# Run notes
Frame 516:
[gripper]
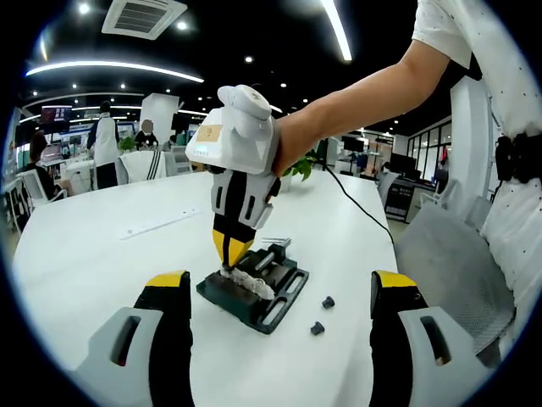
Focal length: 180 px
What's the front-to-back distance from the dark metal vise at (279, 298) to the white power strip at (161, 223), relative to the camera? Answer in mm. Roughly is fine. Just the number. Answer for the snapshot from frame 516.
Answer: 185
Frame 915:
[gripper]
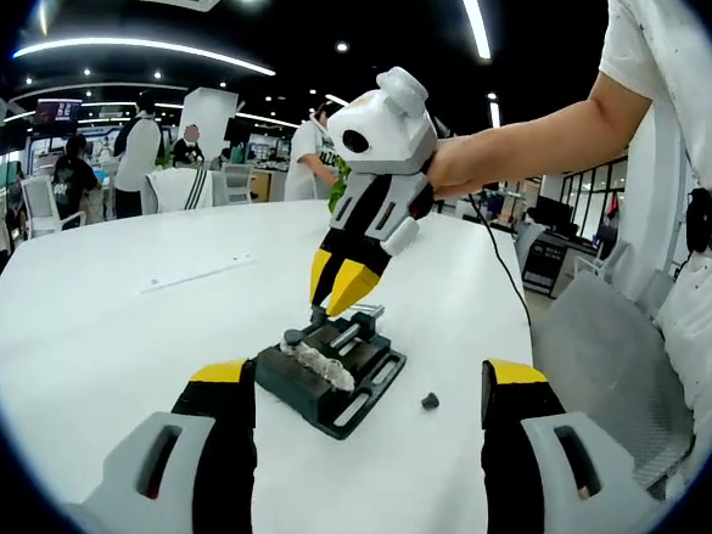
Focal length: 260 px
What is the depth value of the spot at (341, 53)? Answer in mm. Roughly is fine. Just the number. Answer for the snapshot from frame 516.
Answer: 2045
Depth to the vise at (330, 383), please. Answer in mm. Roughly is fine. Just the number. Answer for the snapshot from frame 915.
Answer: 215
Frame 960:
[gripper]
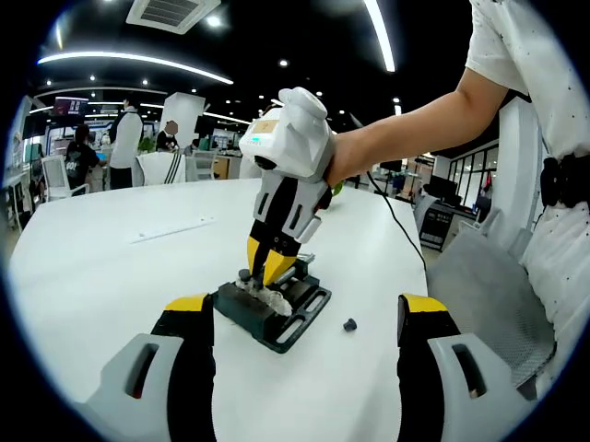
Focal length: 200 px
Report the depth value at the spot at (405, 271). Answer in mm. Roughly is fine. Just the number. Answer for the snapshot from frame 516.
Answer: 308
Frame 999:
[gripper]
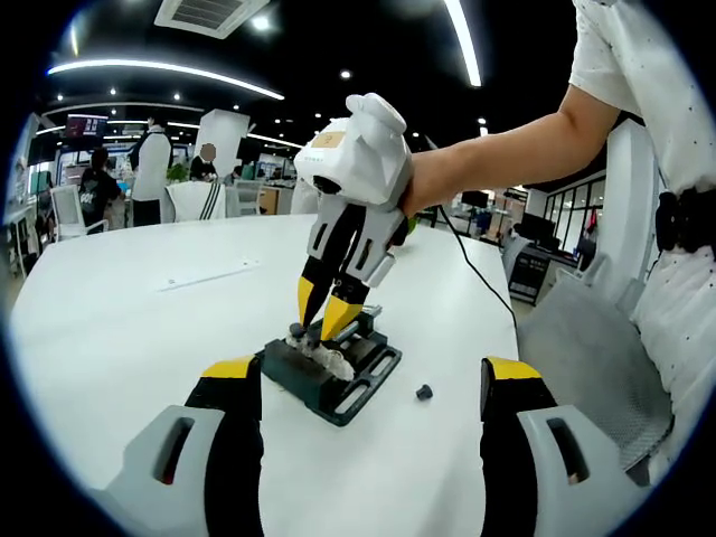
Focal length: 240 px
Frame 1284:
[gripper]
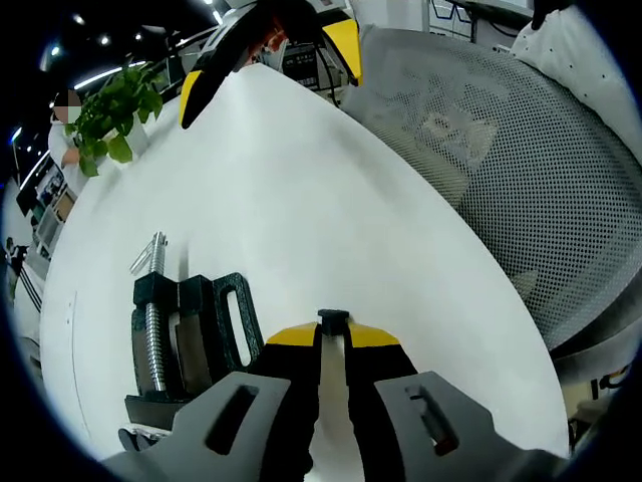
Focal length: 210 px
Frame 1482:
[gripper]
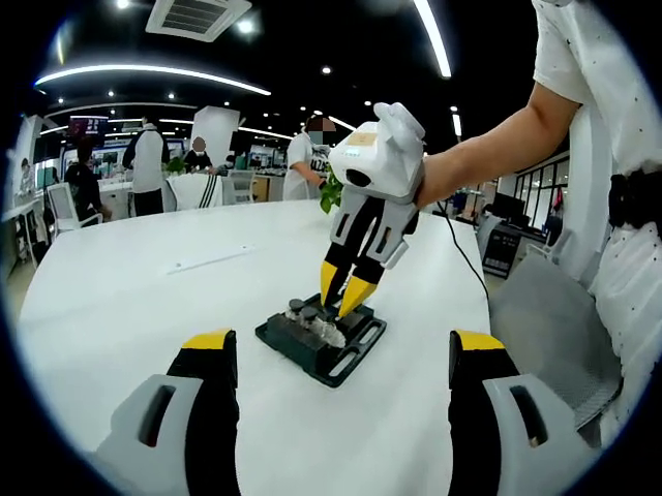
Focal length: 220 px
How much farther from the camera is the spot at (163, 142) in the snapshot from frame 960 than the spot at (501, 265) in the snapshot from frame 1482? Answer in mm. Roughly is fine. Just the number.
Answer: 444
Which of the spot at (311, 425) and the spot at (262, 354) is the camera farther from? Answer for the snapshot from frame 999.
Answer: spot at (262, 354)
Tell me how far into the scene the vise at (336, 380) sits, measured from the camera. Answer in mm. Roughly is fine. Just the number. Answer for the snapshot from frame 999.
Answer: 211
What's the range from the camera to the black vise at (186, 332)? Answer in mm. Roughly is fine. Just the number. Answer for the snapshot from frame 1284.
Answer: 103
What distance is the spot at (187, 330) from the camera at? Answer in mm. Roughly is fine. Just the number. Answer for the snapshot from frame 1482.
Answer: 240
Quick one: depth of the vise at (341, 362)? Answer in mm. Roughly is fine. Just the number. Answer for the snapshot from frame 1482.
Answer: 248
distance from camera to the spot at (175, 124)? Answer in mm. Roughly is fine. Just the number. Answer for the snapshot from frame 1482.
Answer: 4293
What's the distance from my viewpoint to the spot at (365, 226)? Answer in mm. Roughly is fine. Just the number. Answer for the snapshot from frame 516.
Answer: 558
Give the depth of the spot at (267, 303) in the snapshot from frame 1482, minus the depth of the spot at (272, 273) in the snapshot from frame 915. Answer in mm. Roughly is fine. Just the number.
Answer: -162
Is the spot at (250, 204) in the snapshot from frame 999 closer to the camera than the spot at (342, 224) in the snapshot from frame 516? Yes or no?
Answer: No.
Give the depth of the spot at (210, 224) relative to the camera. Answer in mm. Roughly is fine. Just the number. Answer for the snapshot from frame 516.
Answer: 475
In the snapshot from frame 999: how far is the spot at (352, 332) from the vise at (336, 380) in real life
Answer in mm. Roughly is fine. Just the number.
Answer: 95
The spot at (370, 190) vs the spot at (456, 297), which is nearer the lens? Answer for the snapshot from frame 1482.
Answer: spot at (370, 190)
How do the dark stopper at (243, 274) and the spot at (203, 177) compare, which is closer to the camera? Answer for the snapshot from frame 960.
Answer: dark stopper at (243, 274)
